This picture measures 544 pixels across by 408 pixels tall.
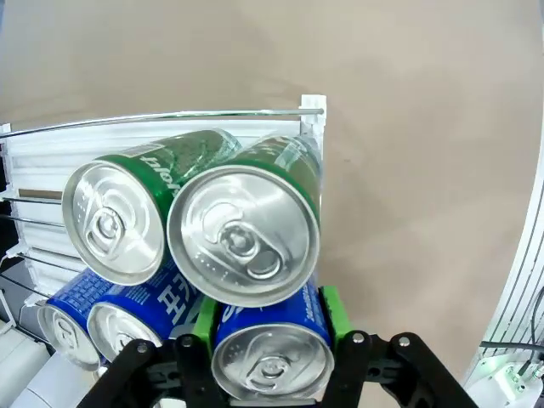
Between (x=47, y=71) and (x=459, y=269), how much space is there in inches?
17.87

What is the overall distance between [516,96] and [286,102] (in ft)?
0.653

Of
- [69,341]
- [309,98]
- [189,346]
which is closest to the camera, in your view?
[189,346]

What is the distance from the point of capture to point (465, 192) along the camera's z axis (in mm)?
221

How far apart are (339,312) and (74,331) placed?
13.5cm

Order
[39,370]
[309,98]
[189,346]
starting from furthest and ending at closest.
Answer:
[39,370] → [309,98] → [189,346]

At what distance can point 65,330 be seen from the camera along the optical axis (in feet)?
0.428

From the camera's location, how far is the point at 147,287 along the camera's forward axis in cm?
12.5

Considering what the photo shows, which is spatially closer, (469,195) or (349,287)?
(469,195)

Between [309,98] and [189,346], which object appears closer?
[189,346]

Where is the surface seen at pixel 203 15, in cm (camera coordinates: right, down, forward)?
(-5.5, -14.9, 20.3)

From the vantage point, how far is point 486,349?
42.5 cm

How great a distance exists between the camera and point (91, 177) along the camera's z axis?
106mm

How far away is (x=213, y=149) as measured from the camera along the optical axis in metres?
0.177

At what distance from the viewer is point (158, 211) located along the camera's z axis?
10.4 centimetres

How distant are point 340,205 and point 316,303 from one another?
0.403 feet

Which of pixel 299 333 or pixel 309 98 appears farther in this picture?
pixel 309 98

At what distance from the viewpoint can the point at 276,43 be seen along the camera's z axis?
20.5 cm

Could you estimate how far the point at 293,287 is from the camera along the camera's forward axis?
0.105 m

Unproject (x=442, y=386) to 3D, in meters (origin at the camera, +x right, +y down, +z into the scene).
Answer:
(0.052, 0.056, 0.072)

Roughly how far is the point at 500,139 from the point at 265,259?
229mm

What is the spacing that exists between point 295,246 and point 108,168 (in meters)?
0.075

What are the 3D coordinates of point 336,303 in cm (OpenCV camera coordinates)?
(2.8, 4.4, 13.0)
